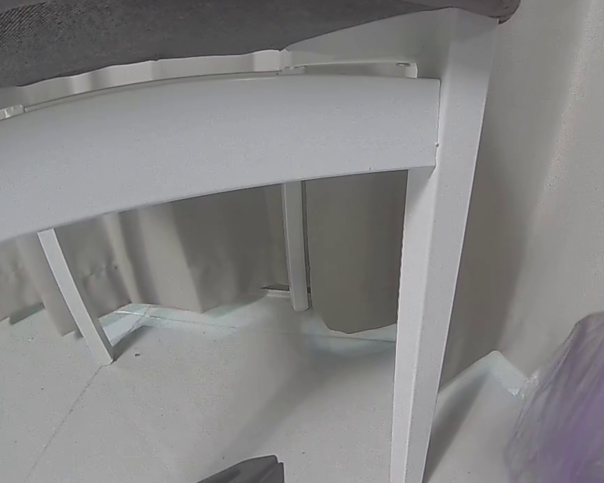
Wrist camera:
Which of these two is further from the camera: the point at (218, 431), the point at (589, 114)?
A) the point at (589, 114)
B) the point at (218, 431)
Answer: B
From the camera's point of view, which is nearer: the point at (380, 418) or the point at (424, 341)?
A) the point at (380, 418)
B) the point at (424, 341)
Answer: B
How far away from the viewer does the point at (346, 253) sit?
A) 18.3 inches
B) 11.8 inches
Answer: A
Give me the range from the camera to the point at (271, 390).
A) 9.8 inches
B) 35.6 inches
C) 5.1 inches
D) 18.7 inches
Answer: D
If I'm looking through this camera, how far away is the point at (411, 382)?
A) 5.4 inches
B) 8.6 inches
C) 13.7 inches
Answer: B
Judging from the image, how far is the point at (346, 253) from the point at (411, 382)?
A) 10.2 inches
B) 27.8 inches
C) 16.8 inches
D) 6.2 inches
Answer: A
